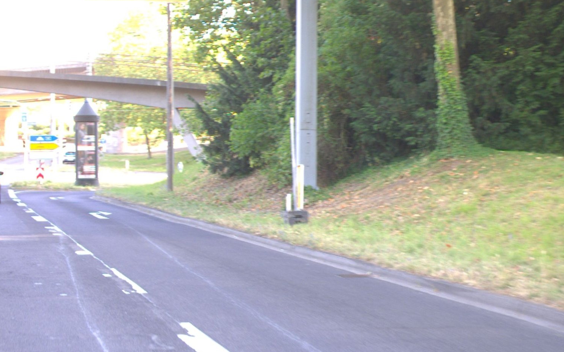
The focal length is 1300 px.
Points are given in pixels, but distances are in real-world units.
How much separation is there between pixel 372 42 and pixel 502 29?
3396 mm

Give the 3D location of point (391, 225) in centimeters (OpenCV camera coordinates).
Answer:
(197, 88, 2324)

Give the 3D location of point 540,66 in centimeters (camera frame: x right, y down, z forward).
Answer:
(603, -254, 3012)

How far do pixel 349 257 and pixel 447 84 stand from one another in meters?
12.7

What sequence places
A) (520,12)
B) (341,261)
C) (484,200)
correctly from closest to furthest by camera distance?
(341,261) < (484,200) < (520,12)

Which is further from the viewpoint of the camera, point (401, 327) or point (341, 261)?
point (341, 261)

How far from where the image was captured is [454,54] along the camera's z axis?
28.8m

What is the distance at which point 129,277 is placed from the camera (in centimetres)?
1683

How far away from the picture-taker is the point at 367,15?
118ft

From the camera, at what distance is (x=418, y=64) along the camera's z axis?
32.3m

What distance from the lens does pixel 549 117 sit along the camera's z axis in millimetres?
30357

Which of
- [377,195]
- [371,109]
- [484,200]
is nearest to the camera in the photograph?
[484,200]

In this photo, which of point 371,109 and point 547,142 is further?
point 371,109

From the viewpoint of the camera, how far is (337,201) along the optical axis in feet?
98.5

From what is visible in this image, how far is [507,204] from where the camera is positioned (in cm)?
2235

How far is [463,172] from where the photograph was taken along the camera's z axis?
91.8ft

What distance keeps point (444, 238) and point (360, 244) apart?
4.41 ft

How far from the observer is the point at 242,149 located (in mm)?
44747

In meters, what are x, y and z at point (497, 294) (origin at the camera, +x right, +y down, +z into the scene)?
(2.32, 1.26, 13.91)

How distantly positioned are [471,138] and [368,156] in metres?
6.07

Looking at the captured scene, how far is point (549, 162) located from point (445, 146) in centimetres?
442

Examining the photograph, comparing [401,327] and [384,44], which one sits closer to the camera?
[401,327]

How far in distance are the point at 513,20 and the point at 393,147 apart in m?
4.57
